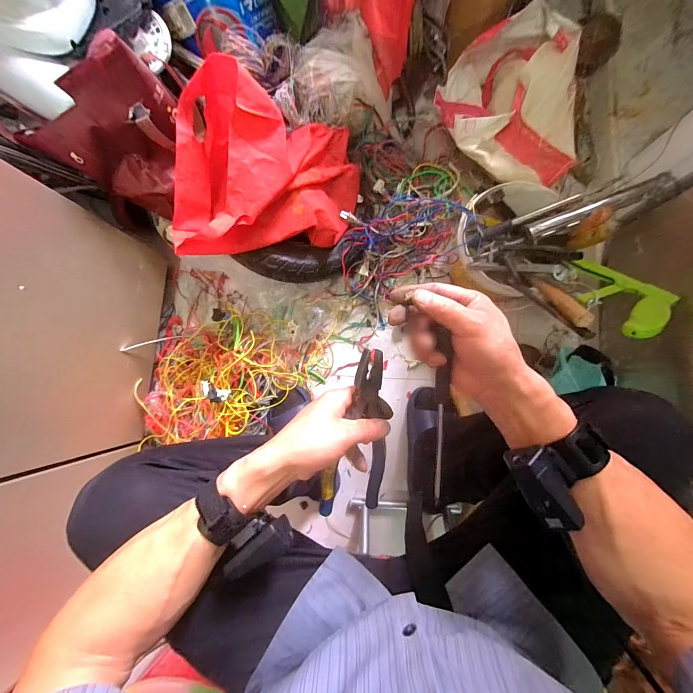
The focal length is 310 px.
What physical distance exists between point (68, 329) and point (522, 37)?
110.8cm

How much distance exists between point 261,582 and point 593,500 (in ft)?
1.152

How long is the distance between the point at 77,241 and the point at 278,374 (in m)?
0.464

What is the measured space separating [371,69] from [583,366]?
0.780m

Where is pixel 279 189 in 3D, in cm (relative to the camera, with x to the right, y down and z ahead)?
(-11.8, -27.7, 53.8)

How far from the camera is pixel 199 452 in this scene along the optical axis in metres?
0.434

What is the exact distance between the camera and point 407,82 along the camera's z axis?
70.2 centimetres

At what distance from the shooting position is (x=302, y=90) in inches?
26.12

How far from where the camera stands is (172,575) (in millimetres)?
271

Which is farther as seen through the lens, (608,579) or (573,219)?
(573,219)

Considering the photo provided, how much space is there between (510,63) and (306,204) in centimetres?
59.1

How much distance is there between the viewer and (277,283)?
0.741 m

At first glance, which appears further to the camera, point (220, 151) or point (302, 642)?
point (220, 151)

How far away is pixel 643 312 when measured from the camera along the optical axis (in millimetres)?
455

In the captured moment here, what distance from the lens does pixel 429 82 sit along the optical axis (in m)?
0.750

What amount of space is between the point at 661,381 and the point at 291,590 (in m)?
0.624

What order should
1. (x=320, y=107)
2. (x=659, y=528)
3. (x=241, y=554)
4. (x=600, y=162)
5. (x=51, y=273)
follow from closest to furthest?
(x=659, y=528), (x=241, y=554), (x=51, y=273), (x=320, y=107), (x=600, y=162)

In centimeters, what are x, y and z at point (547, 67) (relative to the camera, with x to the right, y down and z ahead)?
(42.8, -59.5, 65.0)

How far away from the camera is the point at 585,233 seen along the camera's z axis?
22.54 inches

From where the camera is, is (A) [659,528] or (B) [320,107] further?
(B) [320,107]

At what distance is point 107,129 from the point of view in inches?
19.94

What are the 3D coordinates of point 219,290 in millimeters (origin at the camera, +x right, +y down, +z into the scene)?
(-324, -143, 775)

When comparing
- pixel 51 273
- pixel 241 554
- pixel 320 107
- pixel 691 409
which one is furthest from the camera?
pixel 320 107
